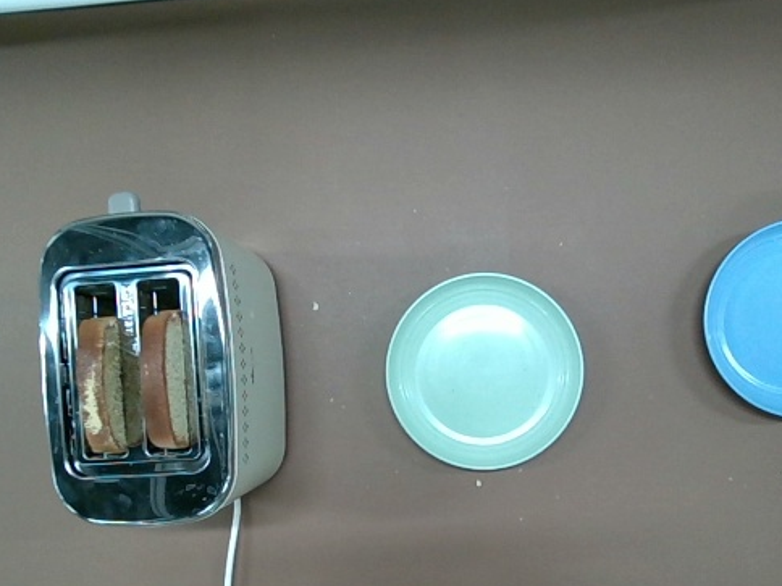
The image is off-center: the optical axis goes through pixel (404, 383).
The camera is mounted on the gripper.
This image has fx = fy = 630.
Q1. What is the camera-relative position of the slice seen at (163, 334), in inches, with the axes x forward, y right, z down?
A1. [17.9, -6.9, -1.4]

Q2. Camera-frame coordinates of the toaster (x forward, y right, z down), in inches?
A2. [19.1, -8.5, -3.7]

